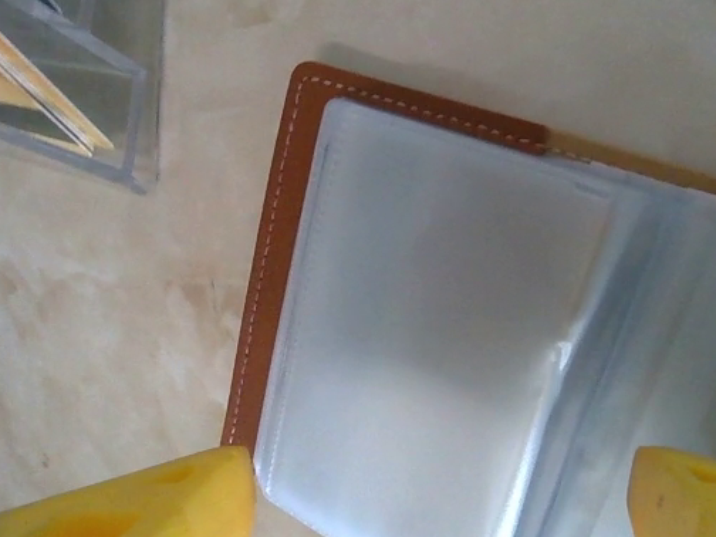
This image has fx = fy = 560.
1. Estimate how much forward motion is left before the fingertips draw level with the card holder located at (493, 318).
2.4 cm.
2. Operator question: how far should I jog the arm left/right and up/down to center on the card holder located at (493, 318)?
1.0 cm to the right, 1.6 cm up.
